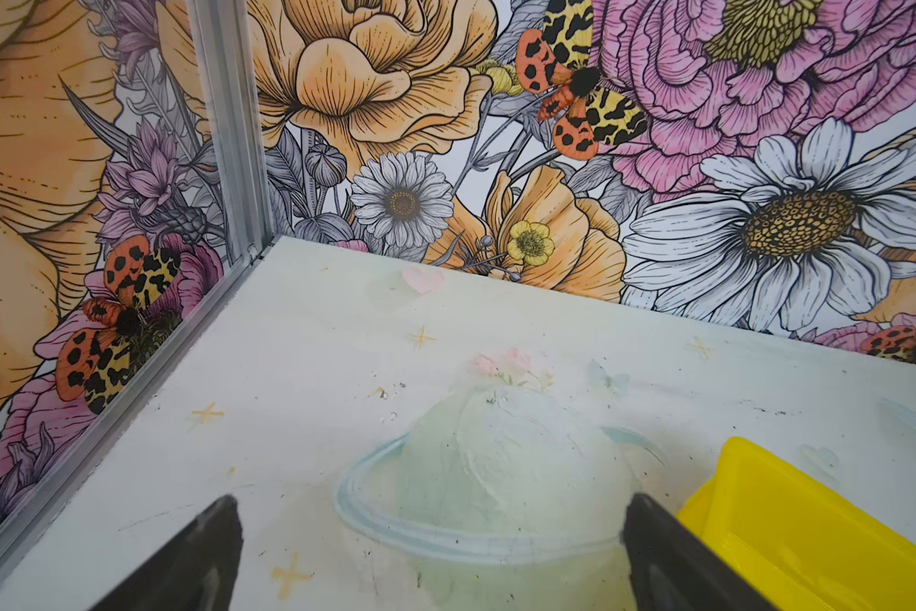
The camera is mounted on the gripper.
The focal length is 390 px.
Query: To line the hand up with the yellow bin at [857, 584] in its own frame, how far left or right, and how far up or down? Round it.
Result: Right: 25 centimeters, down: 16 centimeters
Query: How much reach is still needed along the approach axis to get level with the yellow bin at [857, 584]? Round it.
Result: 7 centimeters
